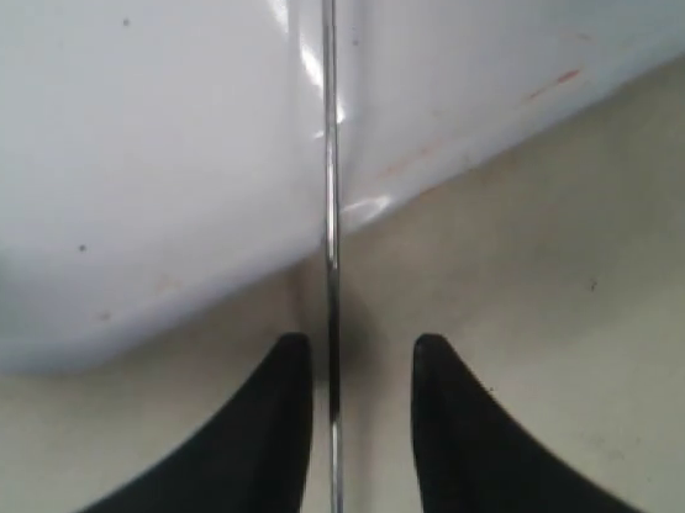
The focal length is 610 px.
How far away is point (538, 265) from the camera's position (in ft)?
0.477

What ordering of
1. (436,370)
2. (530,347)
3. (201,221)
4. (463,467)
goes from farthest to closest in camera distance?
(530,347) > (201,221) > (436,370) > (463,467)

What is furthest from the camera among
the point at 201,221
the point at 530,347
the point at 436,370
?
the point at 530,347

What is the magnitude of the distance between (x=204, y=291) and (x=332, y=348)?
0.031m

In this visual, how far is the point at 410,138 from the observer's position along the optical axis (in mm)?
131

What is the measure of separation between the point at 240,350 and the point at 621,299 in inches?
3.81

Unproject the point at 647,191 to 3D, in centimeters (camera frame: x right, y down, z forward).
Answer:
(7.7, -1.6, 15.2)

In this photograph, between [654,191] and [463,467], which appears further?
[654,191]

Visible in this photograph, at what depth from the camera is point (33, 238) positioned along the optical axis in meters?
0.111

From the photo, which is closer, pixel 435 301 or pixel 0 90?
pixel 0 90

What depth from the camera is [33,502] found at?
122 millimetres

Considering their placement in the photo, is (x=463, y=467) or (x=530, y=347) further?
(x=530, y=347)

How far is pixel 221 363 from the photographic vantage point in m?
0.129

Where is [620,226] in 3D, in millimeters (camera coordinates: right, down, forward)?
(70, -8, 151)

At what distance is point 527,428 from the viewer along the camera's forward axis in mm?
154

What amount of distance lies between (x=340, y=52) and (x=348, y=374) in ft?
0.228

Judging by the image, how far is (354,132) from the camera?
129mm

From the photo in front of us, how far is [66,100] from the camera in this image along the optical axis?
0.109m

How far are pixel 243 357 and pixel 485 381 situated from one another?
0.058 m

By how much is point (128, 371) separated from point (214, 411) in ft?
0.064

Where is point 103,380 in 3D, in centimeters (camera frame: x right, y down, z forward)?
(-4.6, 2.4, 12.2)

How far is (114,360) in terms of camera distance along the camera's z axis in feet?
0.398

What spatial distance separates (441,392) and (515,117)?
7.2 cm
